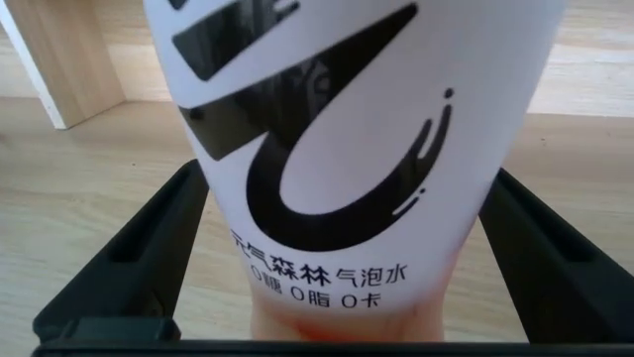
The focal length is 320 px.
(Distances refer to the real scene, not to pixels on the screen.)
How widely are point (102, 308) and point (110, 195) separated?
0.796ft

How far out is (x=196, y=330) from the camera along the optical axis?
0.164 metres

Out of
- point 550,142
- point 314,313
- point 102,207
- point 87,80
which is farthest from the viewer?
point 87,80

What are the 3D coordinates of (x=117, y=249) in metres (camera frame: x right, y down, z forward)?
(-0.047, 0.017, 0.077)

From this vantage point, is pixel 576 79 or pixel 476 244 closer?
pixel 476 244

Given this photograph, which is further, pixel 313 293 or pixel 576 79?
pixel 576 79

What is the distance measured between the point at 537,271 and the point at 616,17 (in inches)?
13.91

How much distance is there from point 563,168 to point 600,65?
0.462 ft

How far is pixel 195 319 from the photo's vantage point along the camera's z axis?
16.9 cm

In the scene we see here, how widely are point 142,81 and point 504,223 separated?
1.638 feet

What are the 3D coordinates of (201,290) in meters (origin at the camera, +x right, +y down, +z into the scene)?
(-0.065, 0.063, 0.184)

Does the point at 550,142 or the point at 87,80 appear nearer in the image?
the point at 550,142

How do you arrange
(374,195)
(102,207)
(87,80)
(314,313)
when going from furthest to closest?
(87,80) > (102,207) > (314,313) > (374,195)

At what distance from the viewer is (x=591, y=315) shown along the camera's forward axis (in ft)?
0.212

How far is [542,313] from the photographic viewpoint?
7.9 cm

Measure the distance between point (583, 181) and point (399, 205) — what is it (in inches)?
10.58

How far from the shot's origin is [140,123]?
15.90 inches

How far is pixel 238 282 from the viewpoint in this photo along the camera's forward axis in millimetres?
188

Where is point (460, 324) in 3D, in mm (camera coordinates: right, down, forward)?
(71, 72, 160)

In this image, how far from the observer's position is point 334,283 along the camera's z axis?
7.4 cm

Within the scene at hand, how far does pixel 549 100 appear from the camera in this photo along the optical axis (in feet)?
1.154

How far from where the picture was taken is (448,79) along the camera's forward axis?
4.9cm

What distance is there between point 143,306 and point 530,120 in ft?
1.299
